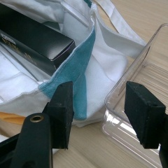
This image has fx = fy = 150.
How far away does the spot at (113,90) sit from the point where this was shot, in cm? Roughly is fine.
15 cm
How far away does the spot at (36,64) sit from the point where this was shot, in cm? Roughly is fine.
25 cm
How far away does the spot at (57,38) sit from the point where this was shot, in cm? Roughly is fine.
22 cm
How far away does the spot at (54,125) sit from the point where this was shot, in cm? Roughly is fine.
7 cm
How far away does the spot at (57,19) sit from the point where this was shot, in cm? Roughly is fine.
28 cm
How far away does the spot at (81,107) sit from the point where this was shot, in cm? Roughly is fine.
15 cm
